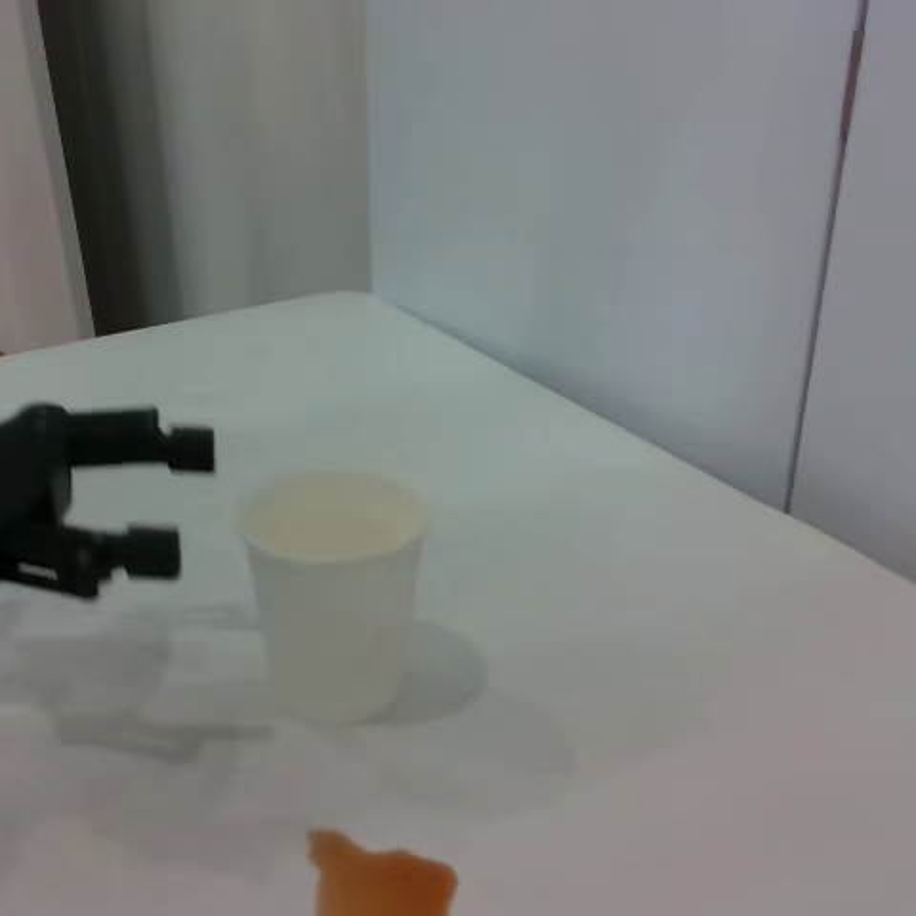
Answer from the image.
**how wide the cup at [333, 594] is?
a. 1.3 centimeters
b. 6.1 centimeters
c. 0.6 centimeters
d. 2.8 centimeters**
b.

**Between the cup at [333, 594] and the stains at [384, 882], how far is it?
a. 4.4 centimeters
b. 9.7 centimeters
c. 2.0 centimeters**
b.

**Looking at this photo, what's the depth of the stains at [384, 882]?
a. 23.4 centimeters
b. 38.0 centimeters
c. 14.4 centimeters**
b.

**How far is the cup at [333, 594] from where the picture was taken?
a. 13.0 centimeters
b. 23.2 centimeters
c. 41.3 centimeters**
c.

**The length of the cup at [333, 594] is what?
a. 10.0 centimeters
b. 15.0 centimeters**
a.

